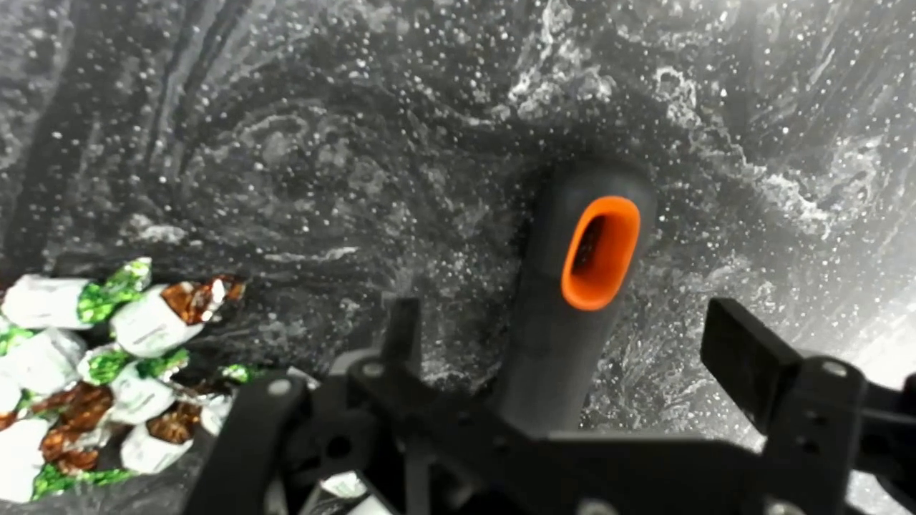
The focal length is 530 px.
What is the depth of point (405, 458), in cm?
9.8
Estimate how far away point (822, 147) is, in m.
0.175
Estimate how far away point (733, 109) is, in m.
0.164
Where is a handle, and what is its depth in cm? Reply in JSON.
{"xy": [552, 336], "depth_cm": 16.1}
